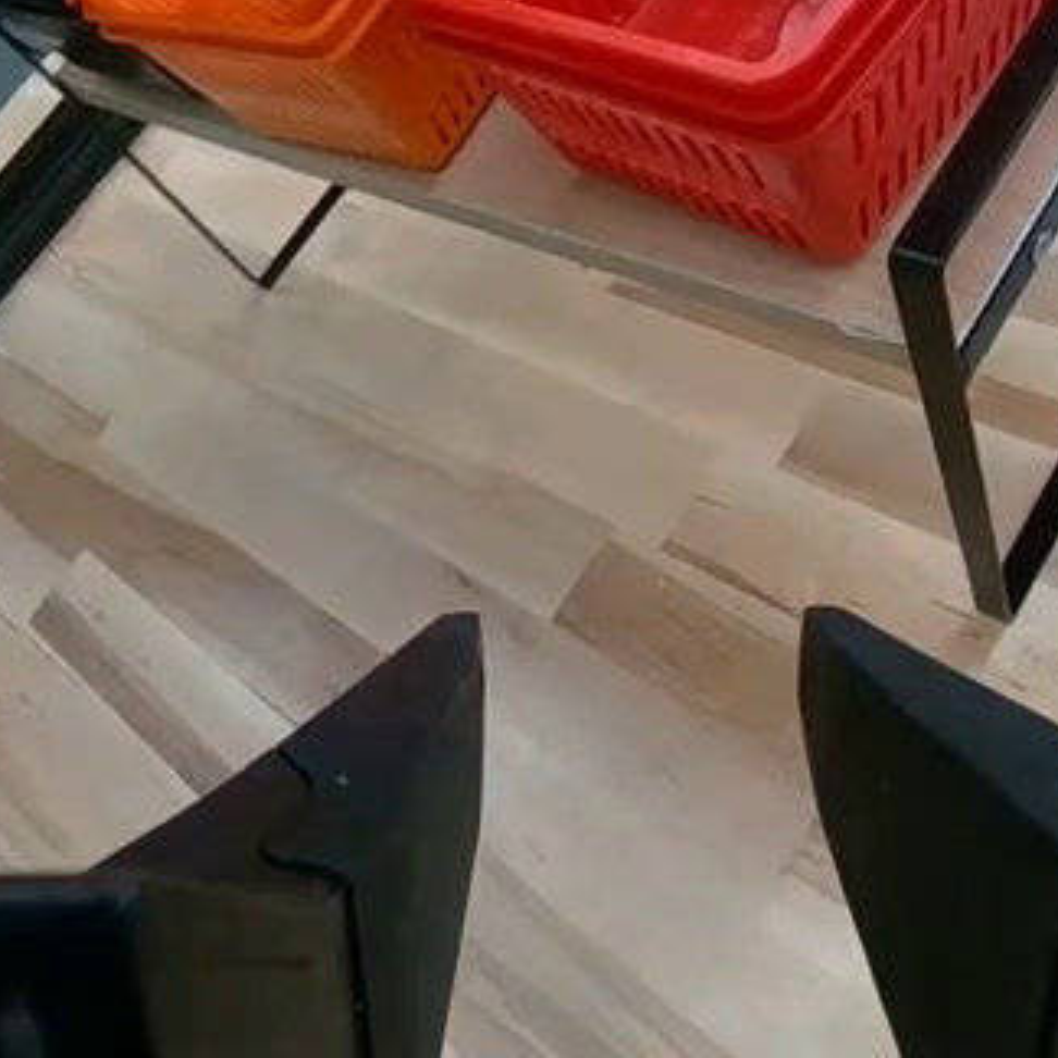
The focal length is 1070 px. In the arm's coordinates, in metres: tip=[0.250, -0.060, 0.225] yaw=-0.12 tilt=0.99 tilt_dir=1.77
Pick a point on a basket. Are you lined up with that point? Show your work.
Basket: at (746, 34)
Spot straight below the gripper: (968, 959)
Offset right in the picture ≈ 0.007 m (measured in the arm's xy plane; from this camera angle, the point appears left of the landing spot)
Offset up in the picture ≈ 0.192 m
Picture right, in the arm's axes = (cos(yaw), sin(yaw)) = (cos(-0.12), sin(-0.12)) = (0.993, -0.120)
Picture up, in the arm's axes = (-sin(yaw), cos(yaw)) = (0.120, 0.993)
Move = offset right × picture right + offset up × picture up = 0.007 × (0.993, -0.120) + 0.192 × (0.120, 0.993) = (0.030, 0.190) m
Goal = tip + move = (0.250, -0.060) + (0.030, 0.190) = (0.280, 0.130) m
Length of the move = √(0.030² + 0.190²) = 0.192 m
Lined up (within 0.02 m)? 0.192 ≥ 0.02, so no
